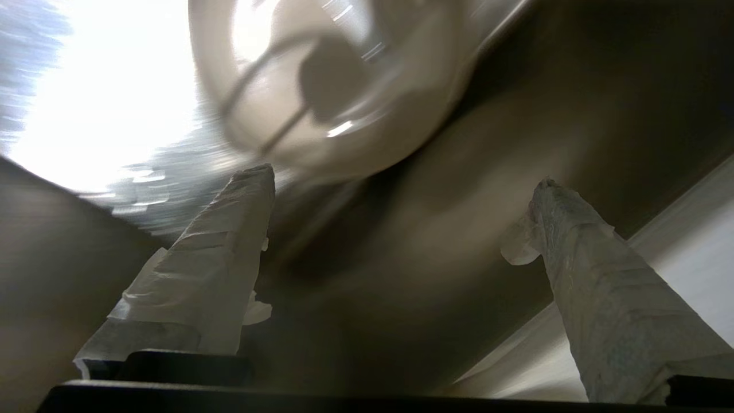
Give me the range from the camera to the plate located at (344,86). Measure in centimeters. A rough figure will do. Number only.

29

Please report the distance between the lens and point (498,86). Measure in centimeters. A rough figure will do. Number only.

27

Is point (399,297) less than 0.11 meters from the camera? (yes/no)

No

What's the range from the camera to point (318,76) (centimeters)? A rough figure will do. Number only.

29

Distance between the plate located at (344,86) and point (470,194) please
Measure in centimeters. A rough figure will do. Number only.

13

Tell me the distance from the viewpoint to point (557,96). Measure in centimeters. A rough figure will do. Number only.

23

